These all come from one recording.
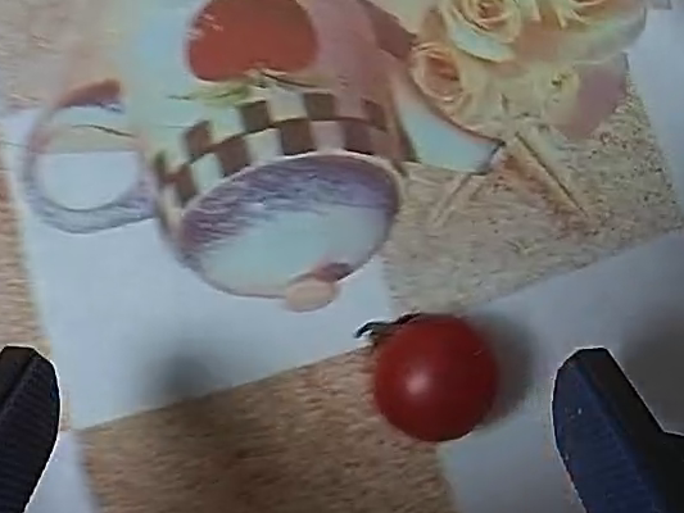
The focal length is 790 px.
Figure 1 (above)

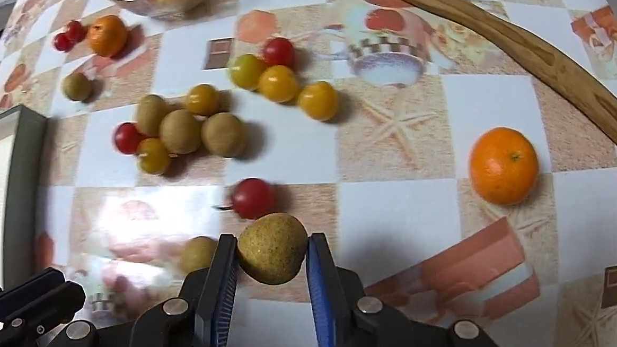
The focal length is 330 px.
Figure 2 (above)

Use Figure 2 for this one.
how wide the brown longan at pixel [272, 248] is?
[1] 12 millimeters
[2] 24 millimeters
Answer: 2
